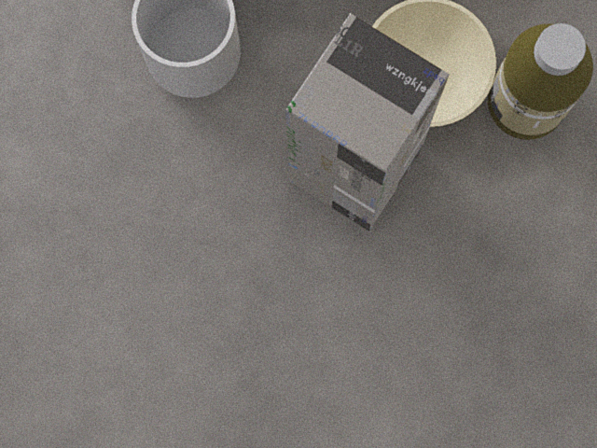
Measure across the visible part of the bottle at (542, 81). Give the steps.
Actual size ≈ 5.5 cm
Opposite edges: (505, 55), (574, 104)
Apparent size = √((574 − 505)² + (104 − 55)²) = 85 px
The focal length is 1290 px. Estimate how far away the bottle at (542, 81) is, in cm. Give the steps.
Distance from the camera = focal length × actual size ÷ apparent size = 1290 × 5.5 ÷ 85 = 83.5 cm
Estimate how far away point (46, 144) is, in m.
0.935
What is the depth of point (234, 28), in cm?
87.7
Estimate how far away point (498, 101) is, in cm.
89.8
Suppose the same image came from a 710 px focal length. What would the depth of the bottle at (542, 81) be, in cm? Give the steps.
Distance from the camera = focal length × actual size ÷ apparent size = 710 × 5.5 ÷ 85 = 45.9 cm
